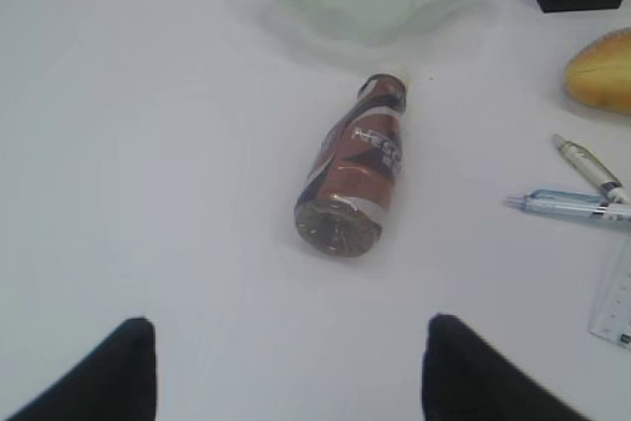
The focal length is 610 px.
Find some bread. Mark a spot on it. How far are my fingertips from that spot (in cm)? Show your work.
Where the fingertips would meet: at (290, 359), depth ≈ 12.0 cm
Bread: at (624, 75), depth ≈ 45.3 cm
Forward = object depth − fingertip depth = 45.3 − 12.0 = 33.3 cm
Right of the fingertips ≈ 25.1 cm
Down from the fingertips ≈ -12.2 cm
Distance = √(forward² + right² + down²) = √(33.3² + 25.1² + (-12.2)²) = 43.4 cm
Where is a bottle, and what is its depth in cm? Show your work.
Location: (345, 199)
Edge pixels: (321, 147), (395, 179)
Size in pixels = √((395 − 321)² + (179 − 147)²) = 81 px
Actual size ≈ 5.3 cm
Depth = focal length × actual size / size in pixels = 610 × 5.3 / 81 = 39.9 cm
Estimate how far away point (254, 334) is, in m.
0.38
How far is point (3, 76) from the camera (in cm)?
54.1
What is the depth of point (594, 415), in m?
0.34
